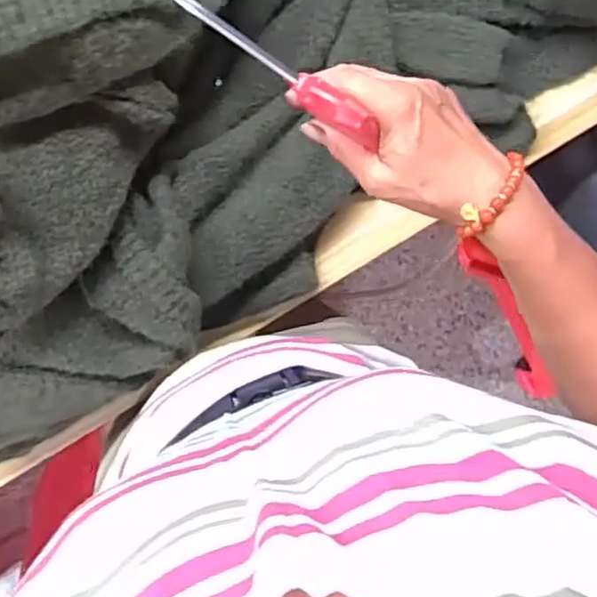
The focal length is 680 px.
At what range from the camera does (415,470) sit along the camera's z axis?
29.7 centimetres

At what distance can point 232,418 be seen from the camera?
41.7cm

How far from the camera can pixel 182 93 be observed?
1.915 feet

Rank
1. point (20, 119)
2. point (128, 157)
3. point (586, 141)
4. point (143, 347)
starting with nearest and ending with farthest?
point (20, 119) < point (128, 157) < point (143, 347) < point (586, 141)

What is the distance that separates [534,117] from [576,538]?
1.712ft

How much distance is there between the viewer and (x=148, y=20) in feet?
1.490

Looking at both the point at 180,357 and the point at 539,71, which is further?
the point at 539,71

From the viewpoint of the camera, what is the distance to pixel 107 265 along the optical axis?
21.72 inches

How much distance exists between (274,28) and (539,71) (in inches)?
11.13

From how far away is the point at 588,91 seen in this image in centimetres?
68.8

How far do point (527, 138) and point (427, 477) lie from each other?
48.0cm

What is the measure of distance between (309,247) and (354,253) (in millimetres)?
49

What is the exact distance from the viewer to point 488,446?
0.304m

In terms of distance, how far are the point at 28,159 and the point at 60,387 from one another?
0.662ft

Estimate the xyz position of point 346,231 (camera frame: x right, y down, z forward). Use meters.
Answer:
(0.048, -0.068, 0.677)

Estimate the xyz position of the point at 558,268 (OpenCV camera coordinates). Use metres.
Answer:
(0.153, -0.019, 0.402)

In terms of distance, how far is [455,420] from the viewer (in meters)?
0.320

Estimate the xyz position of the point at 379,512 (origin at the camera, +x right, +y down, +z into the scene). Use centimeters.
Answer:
(3.2, 8.5, 28.2)

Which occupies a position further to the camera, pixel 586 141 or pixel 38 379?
pixel 586 141

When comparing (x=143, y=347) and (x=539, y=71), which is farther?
(x=539, y=71)

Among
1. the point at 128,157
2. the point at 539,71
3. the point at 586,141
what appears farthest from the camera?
the point at 586,141

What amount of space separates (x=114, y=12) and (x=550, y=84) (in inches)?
18.38

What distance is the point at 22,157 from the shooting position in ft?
1.507
